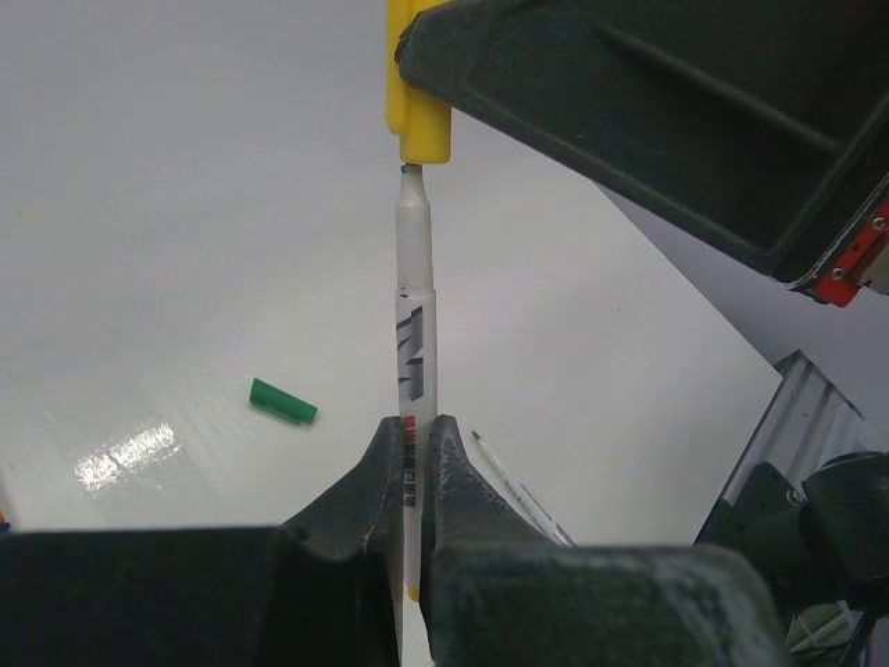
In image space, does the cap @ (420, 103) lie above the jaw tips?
Yes.
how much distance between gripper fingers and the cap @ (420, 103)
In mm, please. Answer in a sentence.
The Euclidean distance from the gripper fingertips to the cap @ (420, 103) is 82 millimetres.
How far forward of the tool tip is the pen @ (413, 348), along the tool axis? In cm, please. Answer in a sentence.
Counting only the direction the gripper points, the pen @ (413, 348) is ahead of the jaw tips by 0.5 centimetres.
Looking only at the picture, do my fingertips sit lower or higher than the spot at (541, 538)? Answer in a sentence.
In the picture, the fingertips appear higher than the spot at (541, 538).
